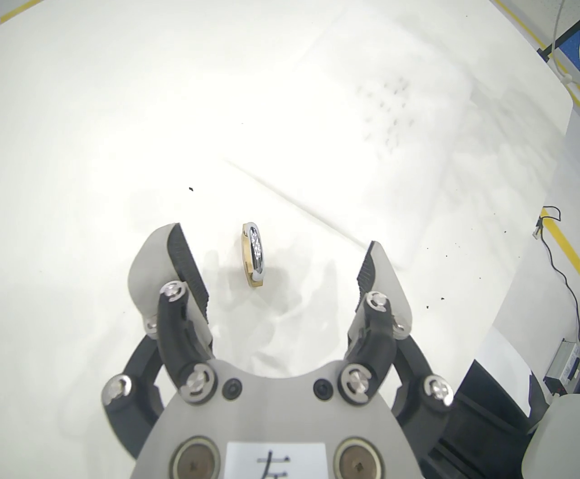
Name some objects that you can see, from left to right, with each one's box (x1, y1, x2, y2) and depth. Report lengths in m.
- translucent white plastic sheet: [227, 2, 471, 266]; 0.223 m
- gold and silver ring: [242, 222, 264, 288]; 0.165 m

